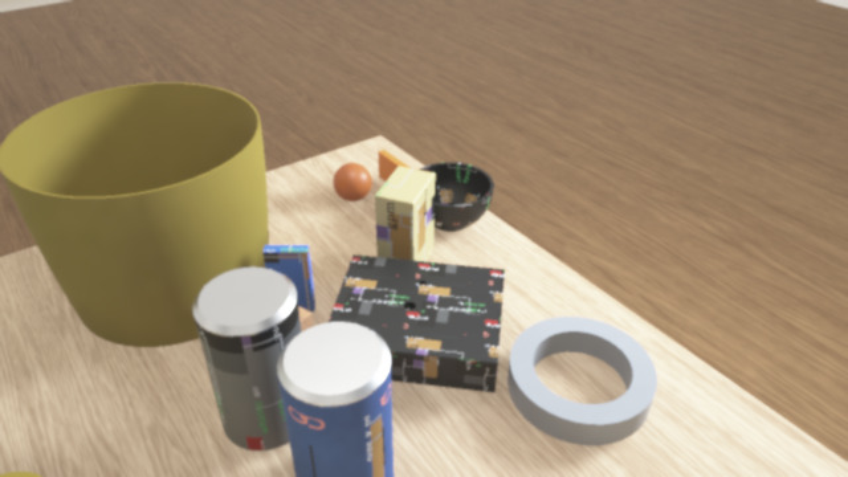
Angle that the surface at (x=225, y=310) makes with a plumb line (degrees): 90
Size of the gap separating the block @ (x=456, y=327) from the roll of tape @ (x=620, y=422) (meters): 0.009
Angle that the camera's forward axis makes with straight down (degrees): 54
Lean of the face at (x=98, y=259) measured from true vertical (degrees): 4
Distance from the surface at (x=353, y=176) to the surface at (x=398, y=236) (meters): 0.139
